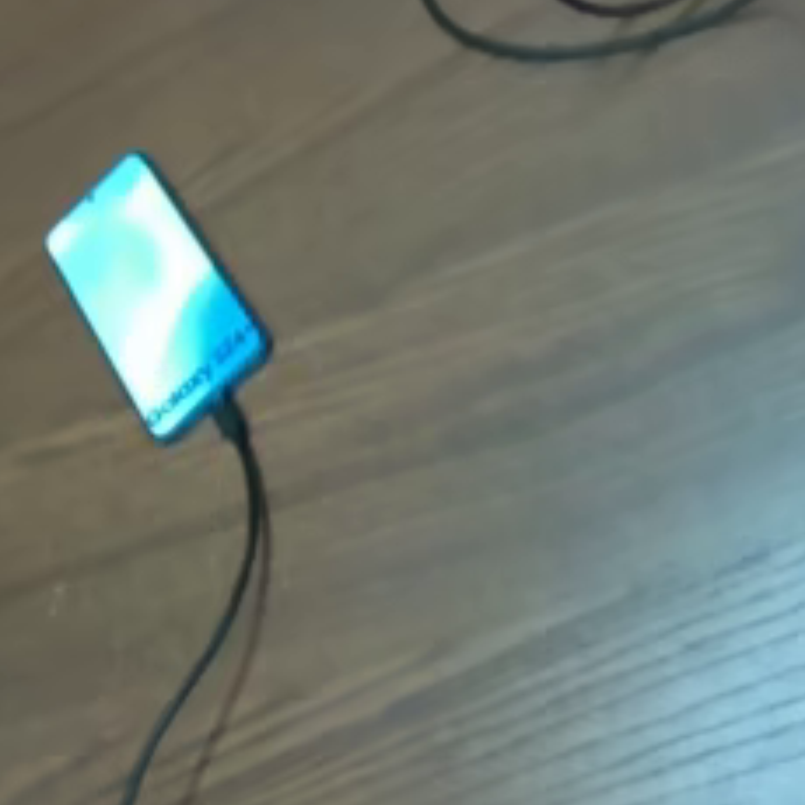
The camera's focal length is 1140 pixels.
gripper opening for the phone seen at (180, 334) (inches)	2.9
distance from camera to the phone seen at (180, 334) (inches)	21.8
